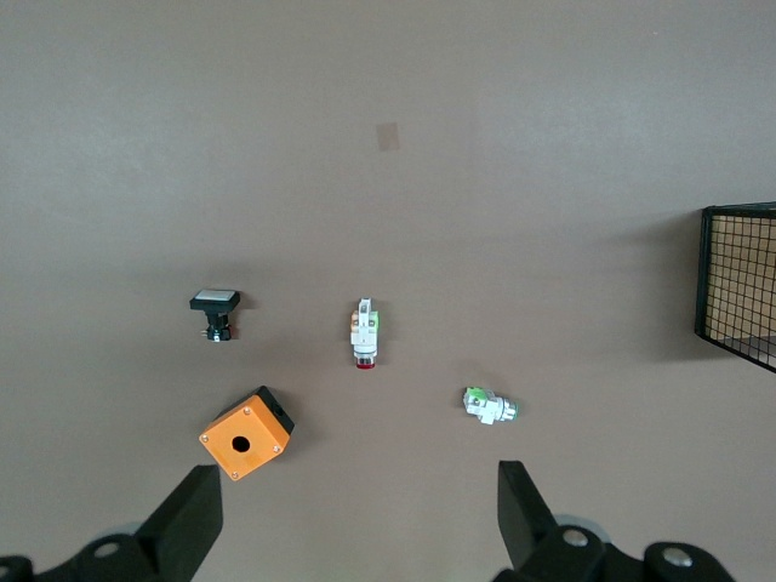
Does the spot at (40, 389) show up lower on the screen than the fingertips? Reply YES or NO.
NO

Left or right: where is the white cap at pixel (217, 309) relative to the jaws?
left

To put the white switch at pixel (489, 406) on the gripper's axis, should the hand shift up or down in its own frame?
down

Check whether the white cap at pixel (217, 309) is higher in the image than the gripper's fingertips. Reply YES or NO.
YES

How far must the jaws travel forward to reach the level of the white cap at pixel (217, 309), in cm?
38.9

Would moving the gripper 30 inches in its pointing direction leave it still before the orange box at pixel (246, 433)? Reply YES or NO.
NO

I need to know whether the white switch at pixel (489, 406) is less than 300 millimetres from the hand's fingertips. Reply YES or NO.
NO

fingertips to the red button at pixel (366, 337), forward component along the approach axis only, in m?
0.386

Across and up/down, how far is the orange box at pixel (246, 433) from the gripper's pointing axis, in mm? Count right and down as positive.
-160, 131

